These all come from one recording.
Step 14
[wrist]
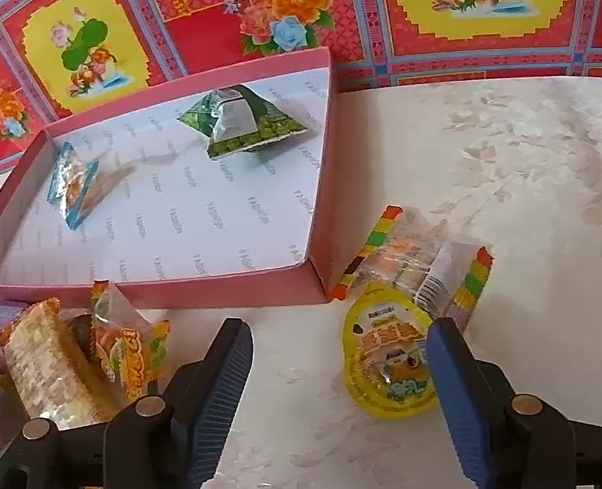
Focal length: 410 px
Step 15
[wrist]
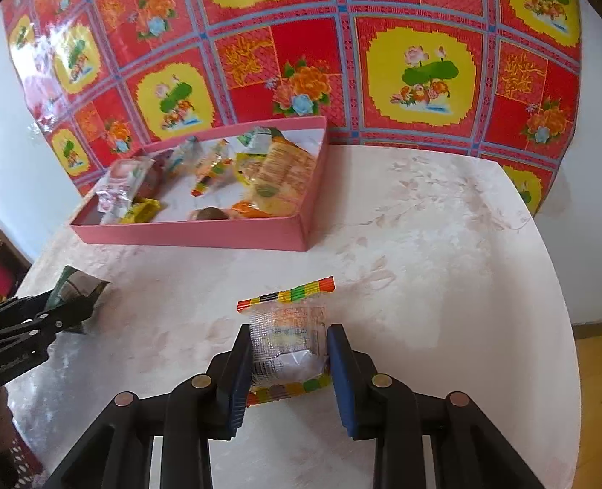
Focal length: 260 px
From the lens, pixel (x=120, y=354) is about six inches away.
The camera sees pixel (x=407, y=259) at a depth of six inches.
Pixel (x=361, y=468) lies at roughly three inches from the camera.
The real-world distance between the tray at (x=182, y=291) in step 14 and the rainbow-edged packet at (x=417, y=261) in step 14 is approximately four inches.
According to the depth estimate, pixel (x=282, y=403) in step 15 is five inches from the camera.
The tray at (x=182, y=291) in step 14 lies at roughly seven inches from the camera.
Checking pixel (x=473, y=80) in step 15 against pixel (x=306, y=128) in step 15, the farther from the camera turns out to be pixel (x=306, y=128) in step 15.
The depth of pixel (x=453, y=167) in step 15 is nine inches.
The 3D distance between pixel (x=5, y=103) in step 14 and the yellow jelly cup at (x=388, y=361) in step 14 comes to sixteen inches.
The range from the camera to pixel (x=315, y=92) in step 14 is ten inches.
